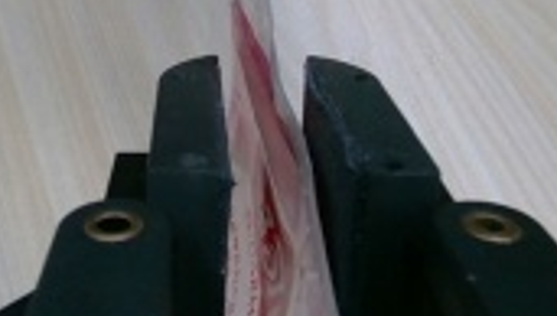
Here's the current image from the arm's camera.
(1) Ranking the spot at pixel x=467, y=24 and the spot at pixel x=128, y=216 by distance from the camera, which comes out farther? Use a full sentence.
Solution: Given the spot at pixel x=467, y=24 and the spot at pixel x=128, y=216, the farther one from the lens is the spot at pixel x=467, y=24.
(2) Depth to the spot at pixel x=333, y=200, please. Answer in millimeters. Use a full sentence.
Solution: From the lens, the spot at pixel x=333, y=200 is about 85 mm away.
(3) Depth of the spot at pixel x=40, y=197 from the viewer? Answer in millimeters. Use a full sentence.
Solution: The distance between the lens and the spot at pixel x=40, y=197 is 279 mm.
(4) For this image, determine the depth of the spot at pixel x=477, y=92. Answer in millimeters. Use a full sentence.
Solution: The camera sees the spot at pixel x=477, y=92 at a depth of 331 mm.
(5) Find the depth of the spot at pixel x=294, y=40. Answer in millimeters. Use a full sentence.
Solution: As far as I can tell, the spot at pixel x=294, y=40 is 323 mm from the camera.
(6) how far is it the spot at pixel x=467, y=24 to the spot at pixel x=294, y=40
Answer in millimeters. Use a full sentence.
Solution: The estimated distance from the spot at pixel x=294, y=40 to the spot at pixel x=467, y=24 is 85 mm.
(7) How far away does the spot at pixel x=369, y=105 sit from the point where this was shot? Answer in millimeters. Use a full sentence.
Solution: The camera sees the spot at pixel x=369, y=105 at a depth of 92 mm.
(8) What distance separates the spot at pixel x=477, y=92 from the spot at pixel x=40, y=197? Answer in millimeters. Use a full sentence.
Solution: The 3D distance between the spot at pixel x=477, y=92 and the spot at pixel x=40, y=197 comes to 197 mm.
